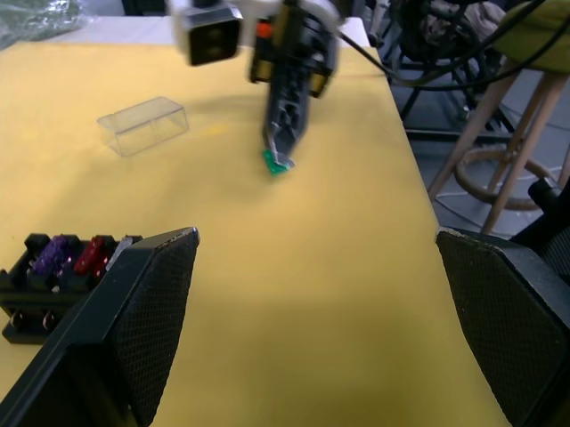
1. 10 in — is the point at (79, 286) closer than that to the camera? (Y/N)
Y
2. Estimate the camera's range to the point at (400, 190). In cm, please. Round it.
25 cm
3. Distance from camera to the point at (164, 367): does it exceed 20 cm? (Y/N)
N
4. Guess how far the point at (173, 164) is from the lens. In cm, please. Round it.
27 cm
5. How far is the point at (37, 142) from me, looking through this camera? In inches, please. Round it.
12 in
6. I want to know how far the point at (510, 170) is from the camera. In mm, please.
983 mm
